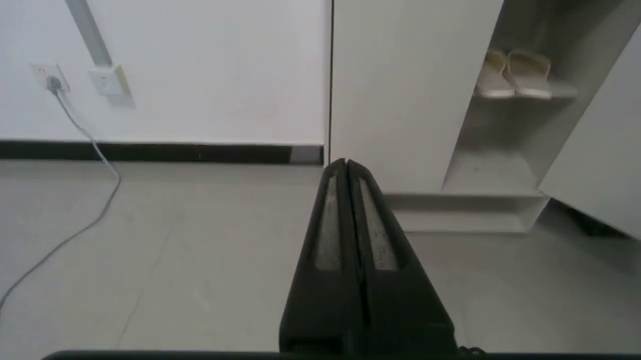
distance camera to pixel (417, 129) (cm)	70.5
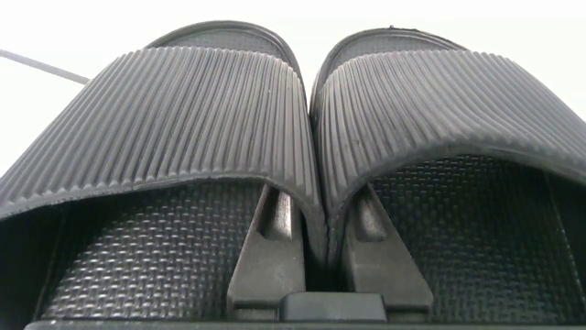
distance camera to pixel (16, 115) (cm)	131.7
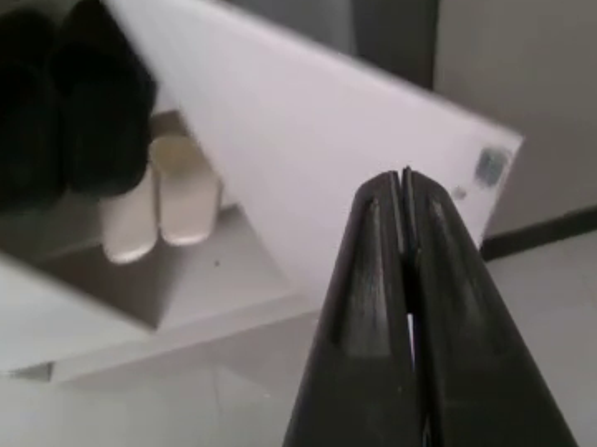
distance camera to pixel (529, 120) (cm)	59.5
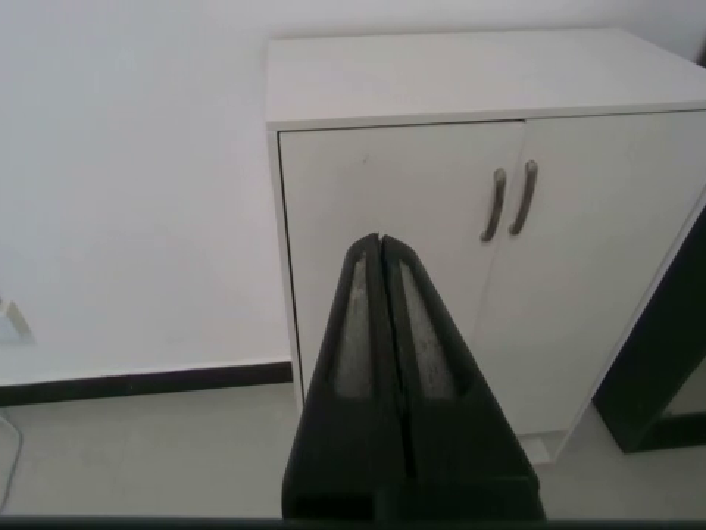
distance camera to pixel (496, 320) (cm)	76.7
